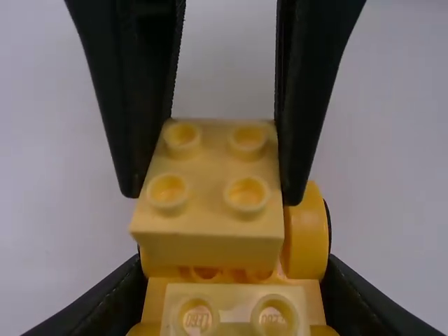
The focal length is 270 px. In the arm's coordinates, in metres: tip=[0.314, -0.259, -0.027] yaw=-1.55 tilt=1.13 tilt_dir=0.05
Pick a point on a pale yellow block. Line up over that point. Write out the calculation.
Pale yellow block: pixel (236, 313)
Where the gripper would land: (231, 269)
Offset right in the picture ~ 0.003 m
Offset up in the picture ~ -0.019 m
Picture right, in the arm's axes = (cos(yaw), sin(yaw)) = (cos(-1.55), sin(-1.55)) = (0.021, -1.000)
Picture up, in the arm's axes = (-sin(yaw), cos(yaw)) = (1.000, 0.021)
Move = offset right * picture right + offset up * picture up = 0.003 * (0.021, -1.000) + (-0.019) * (1.000, 0.021) = (-0.019, -0.003) m
Goal = tip + move = (0.314, -0.259) + (-0.019, -0.003) = (0.295, -0.262) m
Length of the move = sqrt((-0.019)**2 + (-0.003)**2) = 0.019 m
Lined up before the move (within 0.02 m)? 0.019 < 0.02, so yes
